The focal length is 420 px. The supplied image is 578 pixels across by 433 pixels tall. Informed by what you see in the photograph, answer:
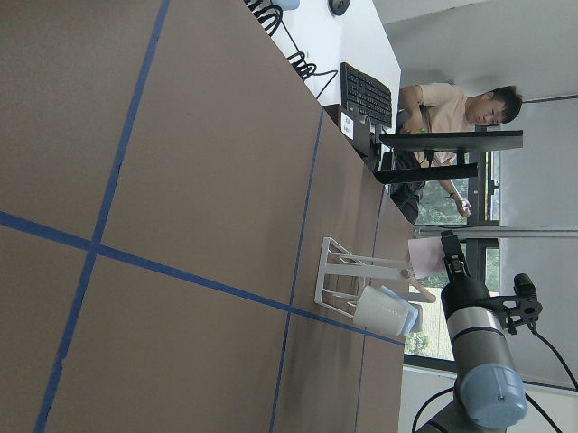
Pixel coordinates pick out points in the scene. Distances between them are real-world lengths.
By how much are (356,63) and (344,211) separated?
1.918ft

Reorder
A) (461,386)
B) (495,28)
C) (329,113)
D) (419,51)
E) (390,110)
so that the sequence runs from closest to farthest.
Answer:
1. (461,386)
2. (329,113)
3. (390,110)
4. (495,28)
5. (419,51)

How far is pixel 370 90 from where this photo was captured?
1.341 meters

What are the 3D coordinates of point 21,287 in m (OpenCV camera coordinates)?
(-0.215, 0.055, 0.336)

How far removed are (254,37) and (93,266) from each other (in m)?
0.412

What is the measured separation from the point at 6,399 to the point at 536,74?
2.878 metres

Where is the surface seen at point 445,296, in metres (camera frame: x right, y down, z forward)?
(0.249, 0.124, 0.670)

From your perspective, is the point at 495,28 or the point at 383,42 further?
the point at 495,28

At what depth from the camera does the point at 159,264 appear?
46.3cm

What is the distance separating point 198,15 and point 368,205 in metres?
0.669

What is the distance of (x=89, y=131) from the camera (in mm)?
391

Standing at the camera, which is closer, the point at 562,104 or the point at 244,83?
the point at 244,83

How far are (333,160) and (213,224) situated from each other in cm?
40.6

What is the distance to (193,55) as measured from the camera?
1.680 feet

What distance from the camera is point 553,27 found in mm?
2091

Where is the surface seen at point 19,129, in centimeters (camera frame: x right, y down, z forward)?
(-21.7, -7.2, 33.6)

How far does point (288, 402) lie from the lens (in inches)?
27.93

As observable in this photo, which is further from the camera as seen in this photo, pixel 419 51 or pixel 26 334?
pixel 419 51

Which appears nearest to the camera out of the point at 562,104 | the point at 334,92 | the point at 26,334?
the point at 26,334

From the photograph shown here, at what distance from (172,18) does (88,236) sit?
0.270 meters

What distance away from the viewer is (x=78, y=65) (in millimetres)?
380

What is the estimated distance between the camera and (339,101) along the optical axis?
1159mm

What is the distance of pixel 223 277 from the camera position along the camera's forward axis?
1.837 ft
